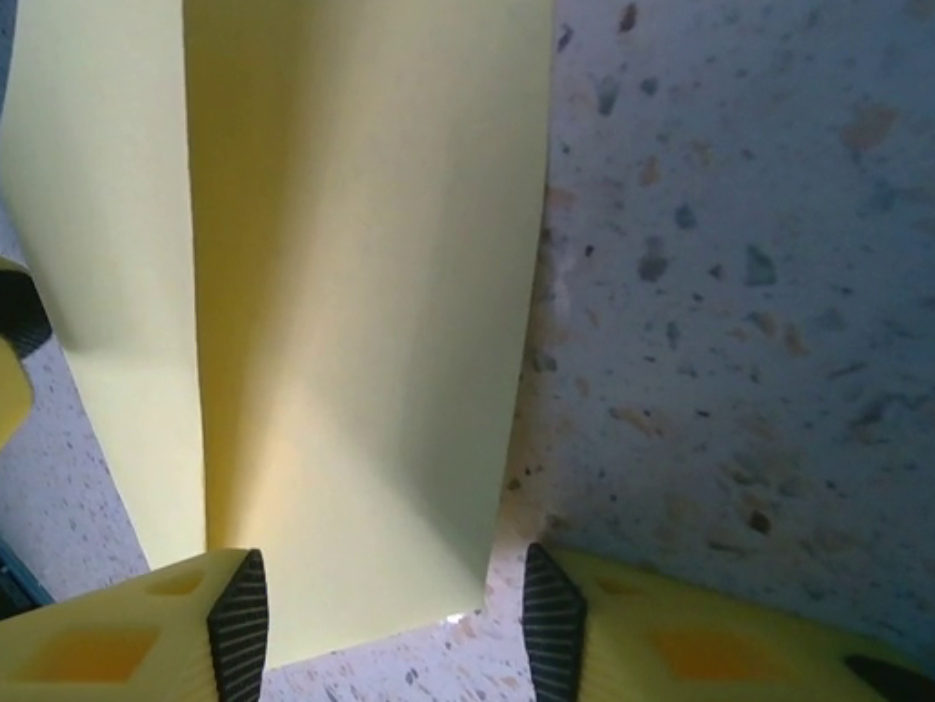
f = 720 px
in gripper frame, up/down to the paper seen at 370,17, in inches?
Up 2.6 in
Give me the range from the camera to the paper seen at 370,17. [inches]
3.3 in
